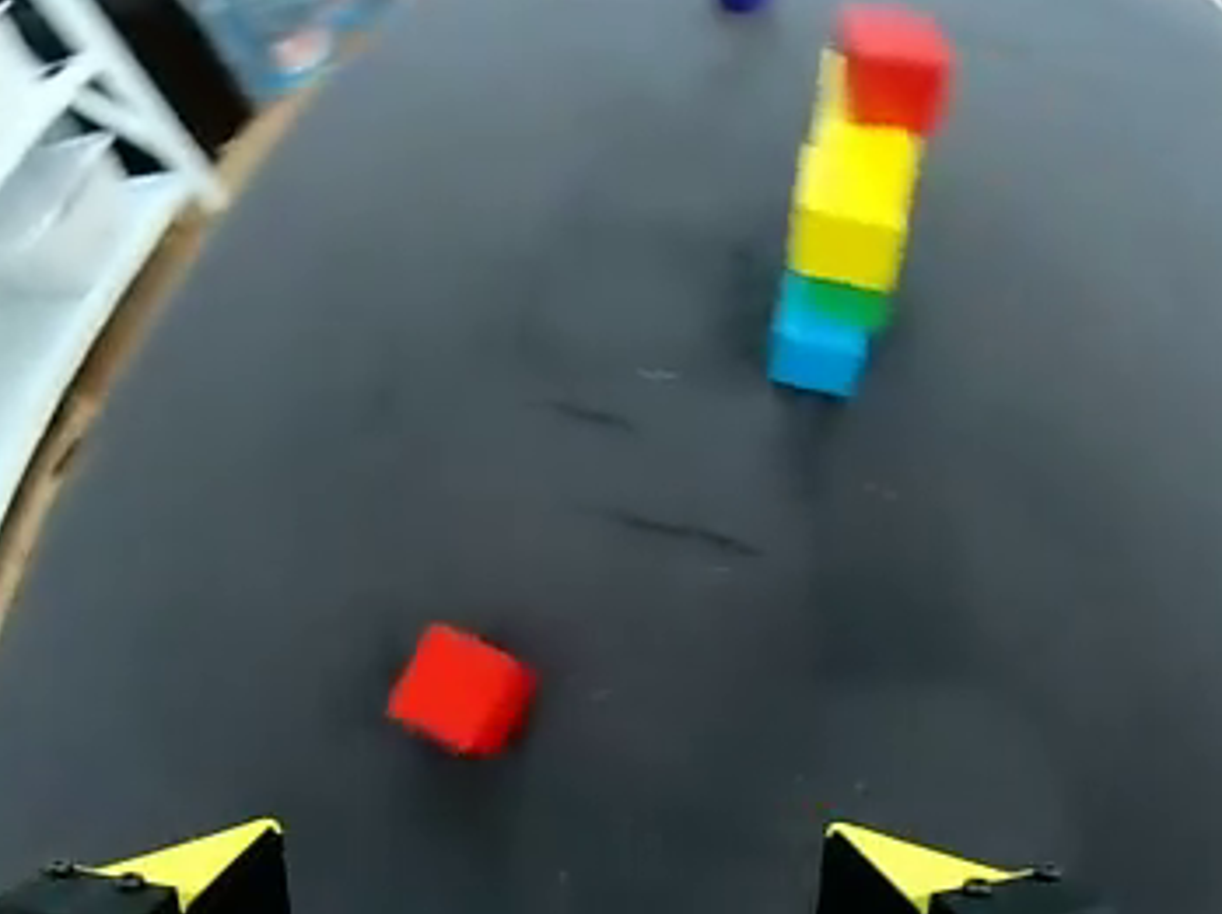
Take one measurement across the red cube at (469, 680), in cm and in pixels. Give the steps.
Actual span ~ 3.3 cm
Edges: (438, 743), (487, 646)
Apparent span = sqrt((487 - 438)**2 + (743 - 646)**2) = 109 px
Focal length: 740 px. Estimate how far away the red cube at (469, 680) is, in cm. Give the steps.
Distance = focal length * actual span / apparent span = 740 * 3.3 / 109 = 22.4 cm
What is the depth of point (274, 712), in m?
0.259
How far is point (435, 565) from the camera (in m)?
0.265
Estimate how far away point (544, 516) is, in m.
0.262
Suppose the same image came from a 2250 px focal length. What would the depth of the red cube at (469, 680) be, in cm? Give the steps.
Distance = focal length * actual span / apparent span = 2250 * 3.3 / 109 = 68.1 cm
